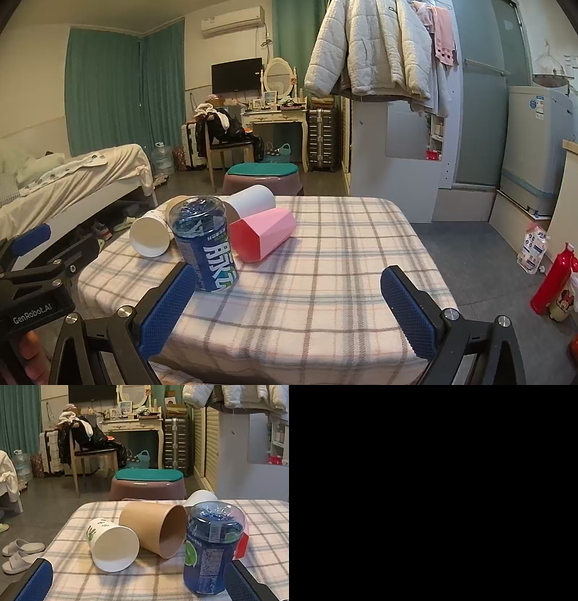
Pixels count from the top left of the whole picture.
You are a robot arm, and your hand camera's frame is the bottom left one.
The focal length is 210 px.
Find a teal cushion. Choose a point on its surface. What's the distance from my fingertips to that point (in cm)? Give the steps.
Where the fingertips would meet: pixel (137, 555), depth ≈ 13.1 cm
Teal cushion: pixel (148, 474), depth ≈ 94.2 cm
Forward = object depth - fingertip depth = 94.2 - 13.1 = 81.1 cm
Right of the fingertips ≈ 5.1 cm
Down from the fingertips ≈ -15.6 cm
Straight-line distance = √(forward² + right² + down²) = √(81.1² + 5.1² + (-15.6)²) = 82.7 cm
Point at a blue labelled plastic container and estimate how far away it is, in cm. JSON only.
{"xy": [213, 548], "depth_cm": 21.3}
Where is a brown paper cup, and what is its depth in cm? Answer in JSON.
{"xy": [156, 531], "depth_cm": 29.1}
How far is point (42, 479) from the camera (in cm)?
270.0
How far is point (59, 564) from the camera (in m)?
0.316
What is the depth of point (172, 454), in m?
2.401
